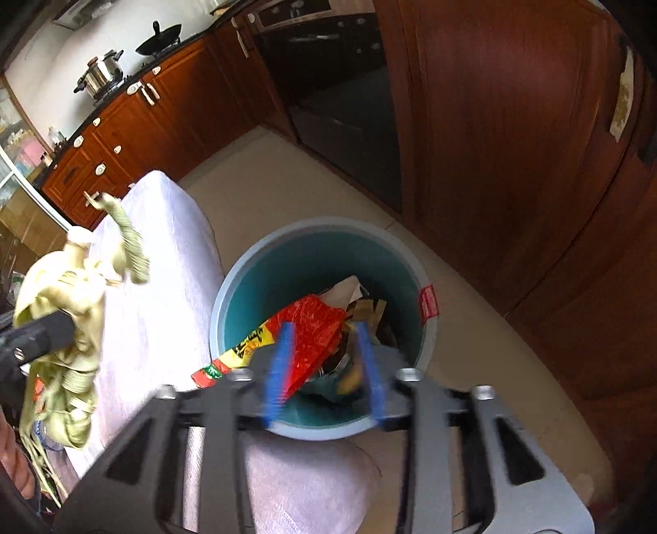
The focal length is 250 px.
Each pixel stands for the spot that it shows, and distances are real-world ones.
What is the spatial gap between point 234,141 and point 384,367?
1.58 m

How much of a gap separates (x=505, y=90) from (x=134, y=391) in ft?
1.70

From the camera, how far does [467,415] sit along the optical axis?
0.200ft

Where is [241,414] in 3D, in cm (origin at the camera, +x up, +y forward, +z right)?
(-4.4, 6.2, -2.5)

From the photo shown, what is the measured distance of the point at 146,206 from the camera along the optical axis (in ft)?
1.15

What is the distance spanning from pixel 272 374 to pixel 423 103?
41.2 centimetres

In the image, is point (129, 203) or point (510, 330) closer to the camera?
point (129, 203)

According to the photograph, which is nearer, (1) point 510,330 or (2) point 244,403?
(2) point 244,403

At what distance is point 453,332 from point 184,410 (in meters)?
0.60

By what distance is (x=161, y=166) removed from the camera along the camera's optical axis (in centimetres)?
109.7

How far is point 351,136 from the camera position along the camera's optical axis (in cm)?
60.1

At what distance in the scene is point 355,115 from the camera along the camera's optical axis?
0.51 meters

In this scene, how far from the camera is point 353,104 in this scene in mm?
480

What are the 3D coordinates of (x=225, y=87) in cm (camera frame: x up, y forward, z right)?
(92.2, 100.6, -52.3)

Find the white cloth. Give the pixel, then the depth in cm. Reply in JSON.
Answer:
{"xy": [152, 296], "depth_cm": 23.0}

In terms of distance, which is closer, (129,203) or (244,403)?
(244,403)

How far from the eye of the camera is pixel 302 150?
1068 mm

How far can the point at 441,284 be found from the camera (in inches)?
23.79
